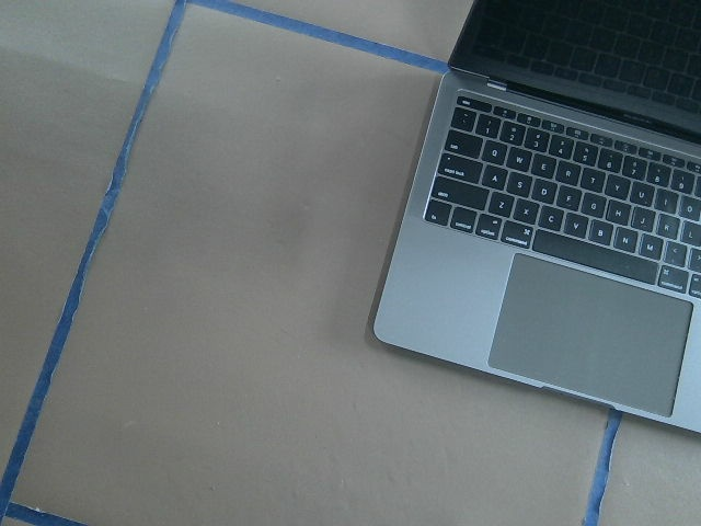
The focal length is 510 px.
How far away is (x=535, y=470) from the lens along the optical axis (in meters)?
0.36

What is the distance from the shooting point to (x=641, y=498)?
0.36 m

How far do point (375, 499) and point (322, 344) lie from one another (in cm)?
11.3

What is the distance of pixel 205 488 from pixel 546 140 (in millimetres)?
353

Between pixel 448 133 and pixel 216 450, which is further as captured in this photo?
pixel 448 133

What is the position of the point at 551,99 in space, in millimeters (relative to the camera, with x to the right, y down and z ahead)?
(154, -128, 391)

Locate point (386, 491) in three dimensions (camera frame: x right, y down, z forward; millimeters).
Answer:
(24, 158, 356)

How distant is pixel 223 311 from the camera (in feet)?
1.21

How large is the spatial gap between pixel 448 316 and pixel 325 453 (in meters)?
0.13

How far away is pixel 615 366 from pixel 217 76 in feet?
1.20

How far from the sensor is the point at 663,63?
388mm

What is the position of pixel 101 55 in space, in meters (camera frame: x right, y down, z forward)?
(-0.192, -0.162, 0.391)

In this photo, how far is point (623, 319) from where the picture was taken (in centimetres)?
37.2

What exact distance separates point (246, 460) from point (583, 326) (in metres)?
0.26

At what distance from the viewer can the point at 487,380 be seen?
36.8cm

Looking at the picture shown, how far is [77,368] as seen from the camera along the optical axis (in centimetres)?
36.1

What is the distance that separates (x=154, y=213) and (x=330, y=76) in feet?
0.55

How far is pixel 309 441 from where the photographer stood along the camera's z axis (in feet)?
1.18

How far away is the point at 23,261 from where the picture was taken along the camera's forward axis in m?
0.37
